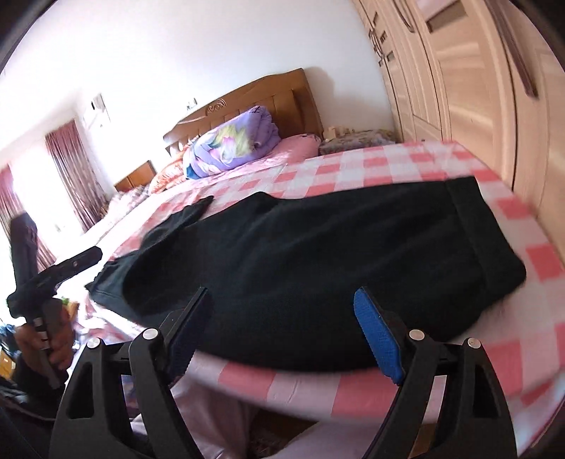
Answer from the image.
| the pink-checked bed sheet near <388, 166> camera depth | 42.2 cm |
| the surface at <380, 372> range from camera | 14.1 cm |
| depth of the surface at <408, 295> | 17.2 cm |
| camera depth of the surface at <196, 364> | 20.3 cm |
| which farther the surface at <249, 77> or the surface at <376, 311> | the surface at <249, 77> |
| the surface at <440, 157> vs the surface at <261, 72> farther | the surface at <261, 72> |
